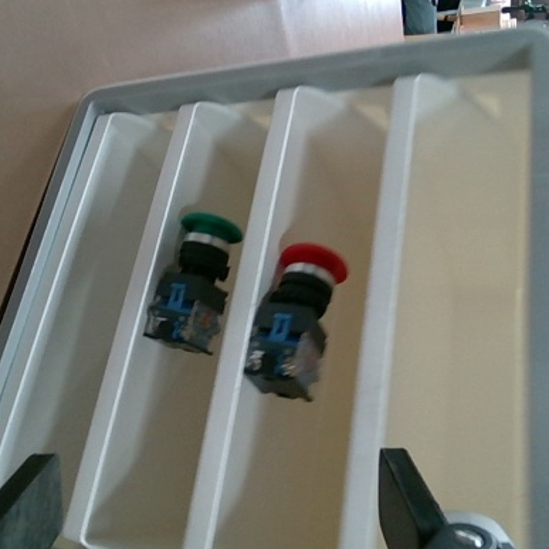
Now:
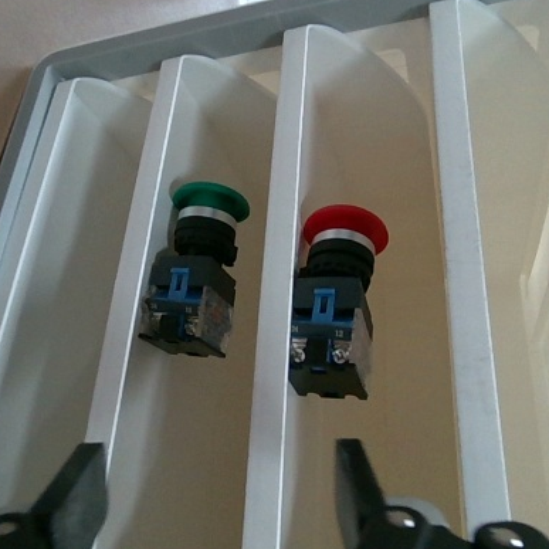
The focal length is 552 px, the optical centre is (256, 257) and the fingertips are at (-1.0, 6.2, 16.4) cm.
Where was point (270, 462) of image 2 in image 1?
[218, 444]
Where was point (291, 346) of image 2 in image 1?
[248, 359]
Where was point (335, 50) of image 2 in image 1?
[320, 107]
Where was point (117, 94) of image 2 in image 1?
[145, 125]
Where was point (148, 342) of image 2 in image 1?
[150, 339]
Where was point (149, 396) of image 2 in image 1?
[150, 379]
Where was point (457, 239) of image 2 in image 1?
[377, 289]
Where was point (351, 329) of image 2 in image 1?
[296, 349]
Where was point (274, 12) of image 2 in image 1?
[270, 75]
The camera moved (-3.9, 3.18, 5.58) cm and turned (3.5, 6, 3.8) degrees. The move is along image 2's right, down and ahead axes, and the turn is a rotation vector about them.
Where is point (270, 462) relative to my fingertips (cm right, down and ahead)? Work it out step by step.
Same point in image 1: (218, 444)
Lens distortion: small
With the camera's turn undone = (218, 444) rotated by (-3.5, -6, -3.8) degrees = (172, 489)
Disparity in x = 172 - 270 = -98 px
Pixels from centre = 172 - 256 = -84 px
Depth = (focal length × move right - pixels from centre × move ahead) / disparity = (552 × (-3.9) - (-84) × 5.58) / (-98) = (-2152.8 - (-468.72)) / (-98) = -1684.08 / (-98) = 17.2 cm
Right of the camera = (x - centre x) × depth / focal length = (270 - 256) × 17.2 / 552 = 0.4 cm
Down from the camera = (y - centre y) × depth / focal length = (462 - 257) × 17.2 / 552 = 6.4 cm
Offset = (right, down, depth) - fingertips = (0.4, 6.4, 17.2) - (-1.0, 6.2, 16.4) = (1.4, 0.2, 0.8) cm
Between the fingers? maybe
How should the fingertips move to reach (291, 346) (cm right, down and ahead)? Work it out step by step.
Same point in image 1: (248, 359)
Lens distortion: small
With the camera's turn undone = (248, 359) rotated by (-3.5, -6, -3.8) degrees = (197, 397)
Disparity in x = 197 - 291 = -94 px
Pixels from centre = 197 - 256 = -59 px
Depth = (focal length × move right - pixels from centre × move ahead) / disparity = (552 × (-3.9) - (-59) × 5.58) / (-94) = (-2152.8 - (-329.22)) / (-94) = -1823.58 / (-94) = 19.4 cm
Right of the camera = (x - centre x) × depth / focal length = (291 - 256) × 19.4 / 552 = 1.2 cm
Down from the camera = (y - centre y) × depth / focal length = (346 - 257) × 19.4 / 552 = 3.1 cm
Offset = (right, down, depth) - fingertips = (1.2, 3.1, 19.4) - (-1.0, 6.2, 16.4) = (2.2, -3.1, 3.0) cm
Between the fingers? no
